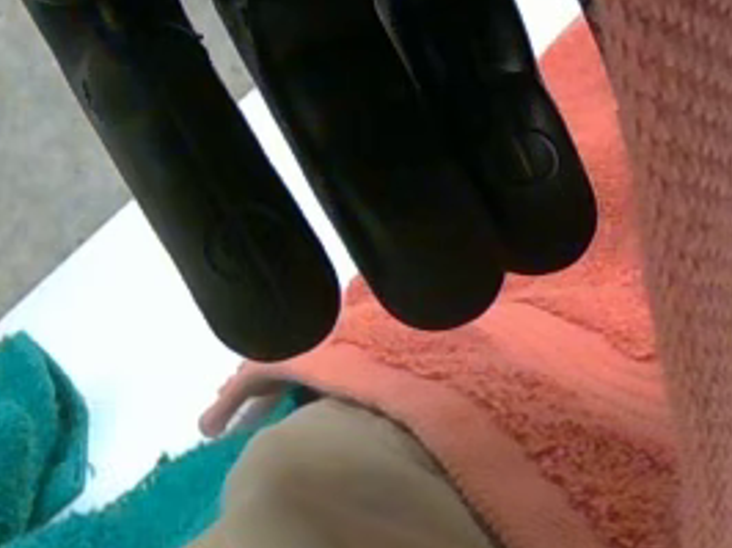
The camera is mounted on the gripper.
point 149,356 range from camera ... 504 millimetres
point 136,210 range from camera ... 679 millimetres
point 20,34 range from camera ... 659 millimetres
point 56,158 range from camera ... 683 millimetres
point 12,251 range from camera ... 685 millimetres
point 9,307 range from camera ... 691 millimetres
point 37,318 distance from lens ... 648 millimetres
